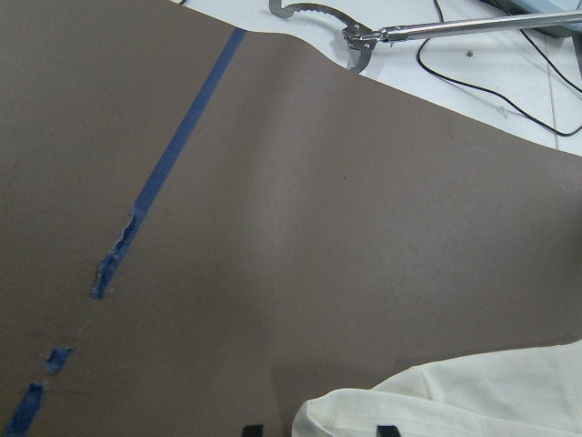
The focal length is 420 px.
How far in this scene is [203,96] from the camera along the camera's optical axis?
1.049 feet

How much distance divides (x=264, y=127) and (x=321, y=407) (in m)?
0.198

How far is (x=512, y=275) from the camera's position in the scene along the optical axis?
307 mm

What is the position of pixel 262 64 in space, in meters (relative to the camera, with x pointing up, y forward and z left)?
(0.130, 0.352, 0.024)

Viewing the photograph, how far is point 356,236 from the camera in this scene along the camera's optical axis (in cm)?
29.2

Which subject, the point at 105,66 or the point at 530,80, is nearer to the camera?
the point at 105,66

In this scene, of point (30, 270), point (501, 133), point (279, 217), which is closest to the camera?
point (30, 270)

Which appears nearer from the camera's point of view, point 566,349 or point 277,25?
point 566,349

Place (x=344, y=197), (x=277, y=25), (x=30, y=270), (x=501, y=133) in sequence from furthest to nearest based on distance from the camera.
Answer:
1. (x=277, y=25)
2. (x=501, y=133)
3. (x=344, y=197)
4. (x=30, y=270)

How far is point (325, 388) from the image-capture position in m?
0.238

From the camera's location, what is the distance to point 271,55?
359 millimetres

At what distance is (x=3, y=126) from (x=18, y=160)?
3.0cm

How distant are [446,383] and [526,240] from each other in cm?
14.1

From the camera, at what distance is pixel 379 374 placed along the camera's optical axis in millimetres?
249

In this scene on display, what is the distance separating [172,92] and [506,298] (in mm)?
283

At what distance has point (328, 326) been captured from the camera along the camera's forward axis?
0.839 feet

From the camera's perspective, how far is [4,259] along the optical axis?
230mm

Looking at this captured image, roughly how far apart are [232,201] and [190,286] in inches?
2.54

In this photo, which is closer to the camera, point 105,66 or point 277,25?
point 105,66

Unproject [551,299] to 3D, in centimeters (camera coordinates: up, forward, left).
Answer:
(-5.6, 30.5, -18.8)

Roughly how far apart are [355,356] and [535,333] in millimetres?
134

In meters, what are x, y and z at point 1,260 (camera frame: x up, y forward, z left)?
(-0.022, 0.229, 0.158)

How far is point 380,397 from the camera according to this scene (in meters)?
0.235
